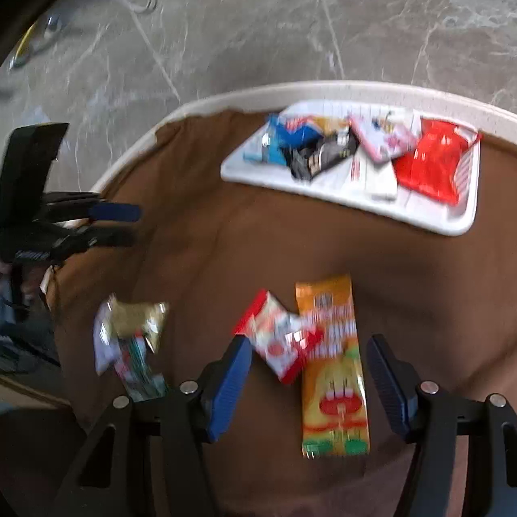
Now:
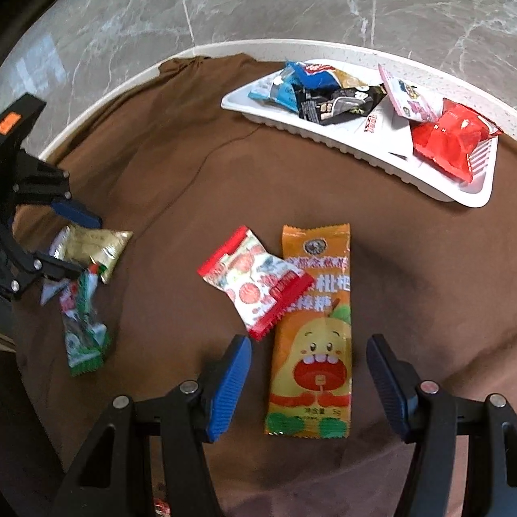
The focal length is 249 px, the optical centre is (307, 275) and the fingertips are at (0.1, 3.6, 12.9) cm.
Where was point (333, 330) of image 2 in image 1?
[346, 367]
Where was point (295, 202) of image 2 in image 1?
[303, 259]
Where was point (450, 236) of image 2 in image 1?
[444, 262]
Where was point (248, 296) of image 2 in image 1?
[275, 350]
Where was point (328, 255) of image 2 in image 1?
[334, 305]
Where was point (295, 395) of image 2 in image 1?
[323, 423]
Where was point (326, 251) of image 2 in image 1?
[333, 302]
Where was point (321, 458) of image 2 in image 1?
[348, 471]
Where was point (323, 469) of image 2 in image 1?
[351, 479]
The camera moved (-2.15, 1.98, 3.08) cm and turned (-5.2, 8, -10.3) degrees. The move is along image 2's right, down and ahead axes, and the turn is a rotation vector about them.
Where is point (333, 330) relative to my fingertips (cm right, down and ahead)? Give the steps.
Same point in image 1: (346, 367)
Lens distortion: small
Corrected for the turn = (346, 367) rotated by (5.2, -8, 10.3) degrees = (296, 344)
Disparity in x = 296 - 333 = -37 px
Pixels from centre = 296 - 307 = -11 px
Depth = (focal length * move right - pixels from centre * move ahead) / disparity = (249 * (-2.15) - (-11) * 3.08) / (-37) = (-535.35 - (-33.88)) / (-37) = -501.47 / (-37) = 13.6 cm
Right of the camera = (x - centre x) * depth / focal length = (333 - 307) * 13.6 / 249 = 1.4 cm
Down from the camera = (y - centre y) * depth / focal length = (330 - 275) * 13.6 / 249 = 3.0 cm
Offset = (right, down, depth) - fingertips = (1.4, 3.0, 13.6) - (0.1, 3.6, 12.9) = (1.3, -0.6, 0.7) cm
Between the fingers? maybe
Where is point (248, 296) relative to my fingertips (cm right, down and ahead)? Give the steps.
Same point in image 1: (275, 350)
Lens distortion: too large to triangulate
Depth by eye: about 14.6 cm
Right of the camera = (x - centre x) * depth / focal length = (248 - 307) * 14.6 / 249 = -3.5 cm
Down from the camera = (y - centre y) * depth / focal length = (296 - 275) * 14.6 / 249 = 1.2 cm
Offset = (right, down, depth) - fingertips = (-3.5, 1.2, 14.6) - (0.1, 3.6, 12.9) = (-3.6, -2.4, 1.7) cm
Between the fingers? no
